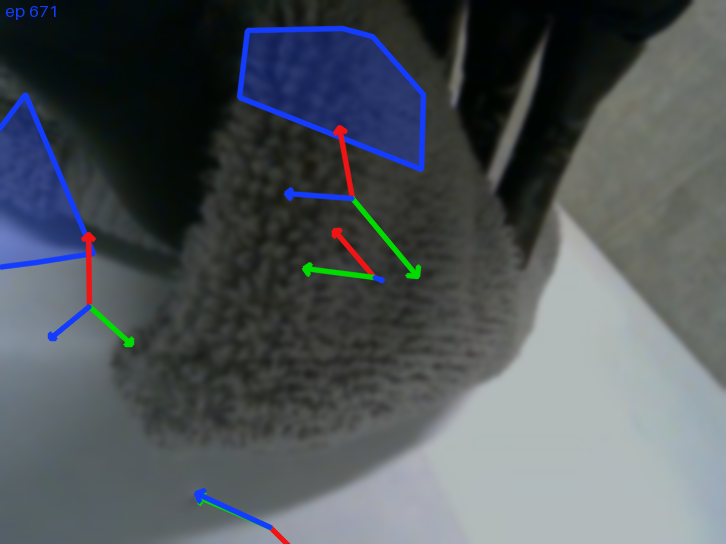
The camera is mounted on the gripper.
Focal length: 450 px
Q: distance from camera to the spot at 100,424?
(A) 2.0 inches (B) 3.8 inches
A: B
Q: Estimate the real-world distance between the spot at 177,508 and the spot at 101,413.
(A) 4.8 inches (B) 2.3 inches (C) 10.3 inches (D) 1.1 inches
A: D
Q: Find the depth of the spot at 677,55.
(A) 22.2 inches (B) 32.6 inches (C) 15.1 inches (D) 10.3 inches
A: A
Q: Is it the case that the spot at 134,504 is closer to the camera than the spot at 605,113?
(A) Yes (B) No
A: A
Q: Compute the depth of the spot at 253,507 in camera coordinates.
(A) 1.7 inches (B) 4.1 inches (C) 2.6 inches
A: B
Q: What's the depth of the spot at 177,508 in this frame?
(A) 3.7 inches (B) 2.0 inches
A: A
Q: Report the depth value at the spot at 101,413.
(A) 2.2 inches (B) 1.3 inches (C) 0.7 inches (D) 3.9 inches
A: D
